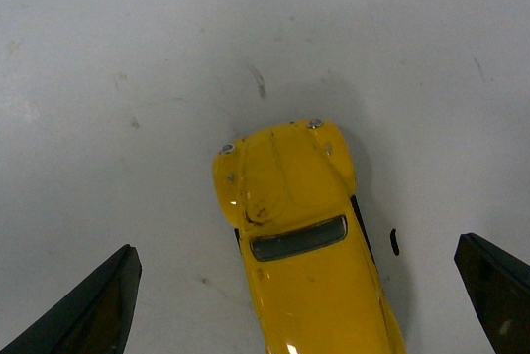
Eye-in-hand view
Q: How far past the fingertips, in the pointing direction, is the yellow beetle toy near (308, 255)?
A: about 0.7cm
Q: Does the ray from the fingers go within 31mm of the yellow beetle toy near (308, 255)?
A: yes
